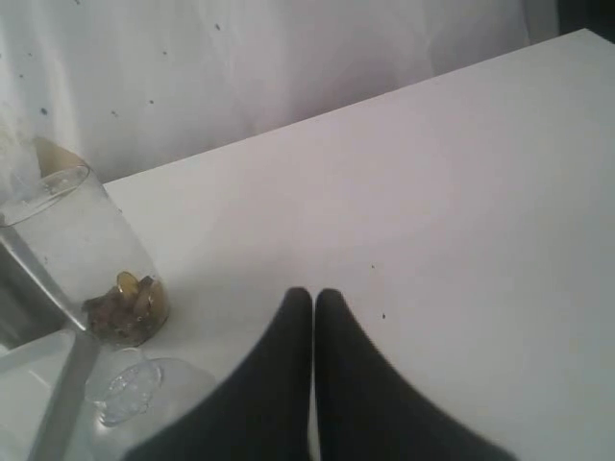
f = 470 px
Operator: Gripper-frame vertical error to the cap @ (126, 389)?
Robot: 19.6 centimeters down
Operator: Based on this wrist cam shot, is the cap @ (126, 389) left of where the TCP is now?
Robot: yes
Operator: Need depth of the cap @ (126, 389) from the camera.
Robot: 38.4 centimeters
